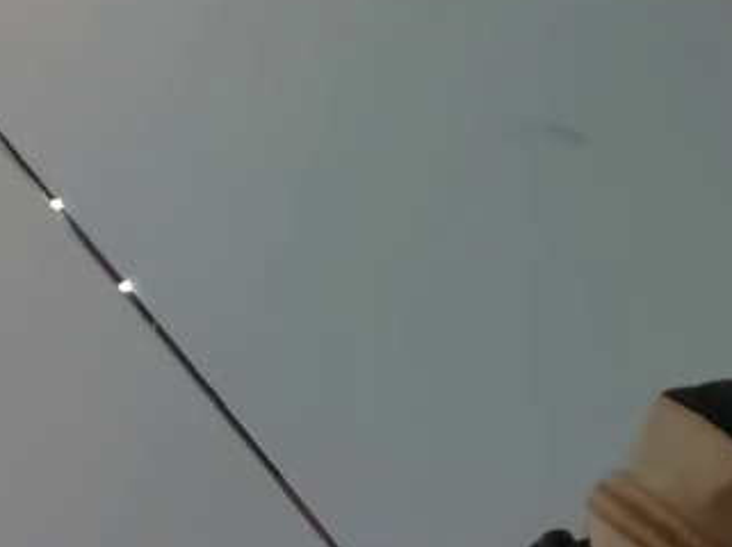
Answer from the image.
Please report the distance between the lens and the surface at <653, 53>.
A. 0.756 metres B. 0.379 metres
A.
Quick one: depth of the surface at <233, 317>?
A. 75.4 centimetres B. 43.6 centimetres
A.
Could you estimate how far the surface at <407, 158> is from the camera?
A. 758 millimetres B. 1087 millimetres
A.
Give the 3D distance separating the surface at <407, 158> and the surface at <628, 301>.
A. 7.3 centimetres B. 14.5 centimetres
B.
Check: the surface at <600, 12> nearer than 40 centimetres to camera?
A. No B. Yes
A.
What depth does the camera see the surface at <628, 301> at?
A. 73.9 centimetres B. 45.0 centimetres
A.
